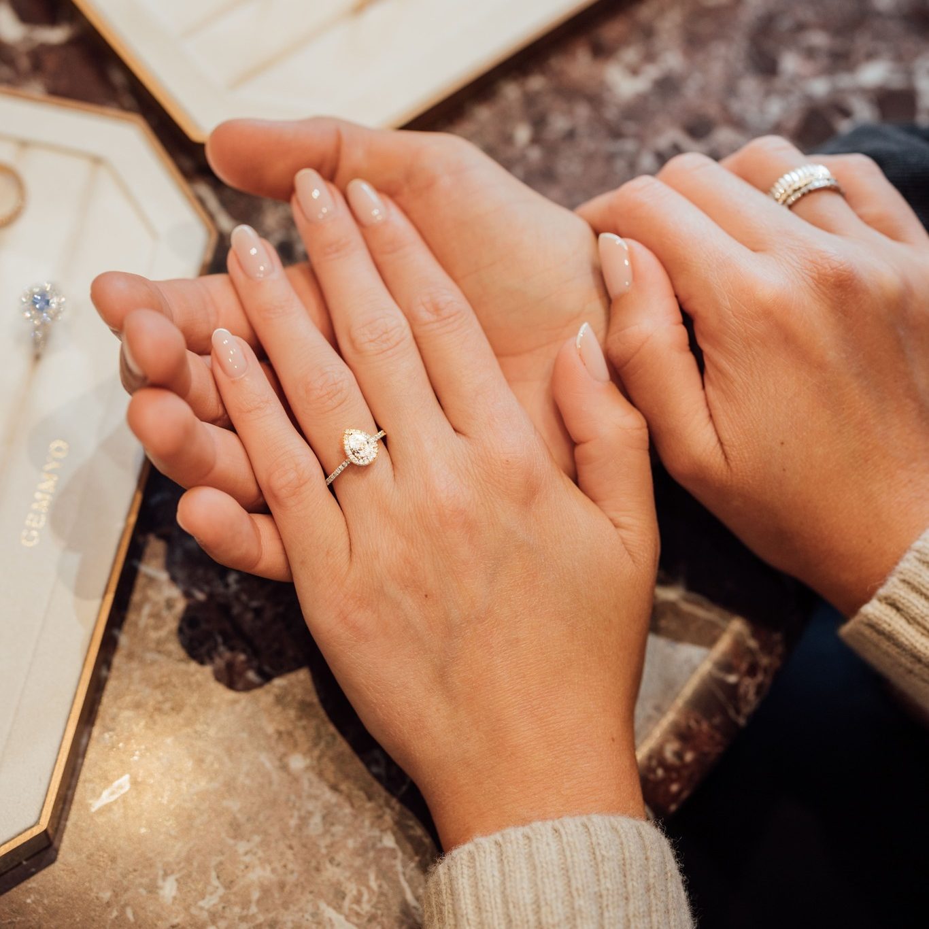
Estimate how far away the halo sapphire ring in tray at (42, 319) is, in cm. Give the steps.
Edges: (62, 294), (34, 358)
Real size ≈ 2.0 cm
Size in the image = √((62 − 34)² + (358 − 294)²) = 70 px
Focal length ≈ 1510 px
Depth = focal length × real size ÷ size in the image = 1510 × 2.0 ÷ 70 = 43.1 cm
